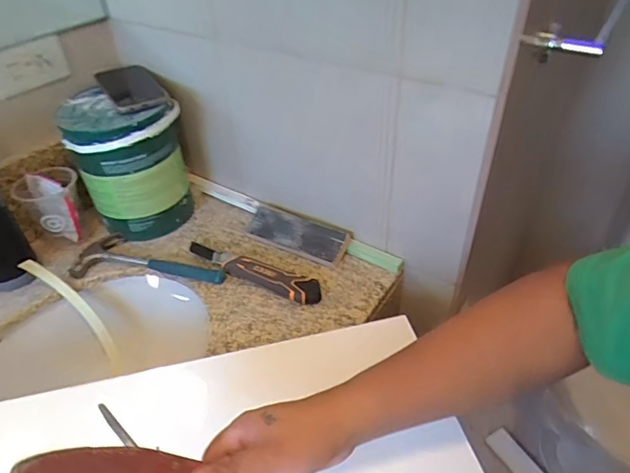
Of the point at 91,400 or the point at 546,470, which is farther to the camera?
the point at 546,470

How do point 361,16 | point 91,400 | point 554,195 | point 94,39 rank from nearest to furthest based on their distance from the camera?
1. point 361,16
2. point 91,400
3. point 94,39
4. point 554,195

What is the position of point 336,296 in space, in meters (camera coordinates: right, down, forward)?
(0.032, 0.089, 0.687)

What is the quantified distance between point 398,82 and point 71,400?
0.541 metres

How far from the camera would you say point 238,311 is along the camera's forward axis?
676 millimetres

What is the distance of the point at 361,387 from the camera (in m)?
0.376

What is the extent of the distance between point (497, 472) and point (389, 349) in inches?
37.36

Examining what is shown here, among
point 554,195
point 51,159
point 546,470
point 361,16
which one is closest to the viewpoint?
point 361,16

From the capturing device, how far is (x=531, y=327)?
371mm

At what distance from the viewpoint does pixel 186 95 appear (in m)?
0.819

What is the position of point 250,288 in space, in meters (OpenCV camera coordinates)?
(-0.099, 0.079, 0.705)

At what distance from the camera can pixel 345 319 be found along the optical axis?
65.3 centimetres

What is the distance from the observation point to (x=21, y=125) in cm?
76.1

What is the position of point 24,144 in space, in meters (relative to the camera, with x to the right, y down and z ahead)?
(-0.484, -0.153, 0.768)

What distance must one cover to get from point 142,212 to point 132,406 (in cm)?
33.9

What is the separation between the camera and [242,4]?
1.974 feet

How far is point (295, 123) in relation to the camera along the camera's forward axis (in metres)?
0.750

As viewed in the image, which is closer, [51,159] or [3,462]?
[3,462]

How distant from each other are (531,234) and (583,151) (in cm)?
29.7

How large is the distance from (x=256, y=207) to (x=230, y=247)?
9.9 centimetres

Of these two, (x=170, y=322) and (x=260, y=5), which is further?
(x=170, y=322)

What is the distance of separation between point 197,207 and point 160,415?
1.427 ft

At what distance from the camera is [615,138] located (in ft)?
3.399
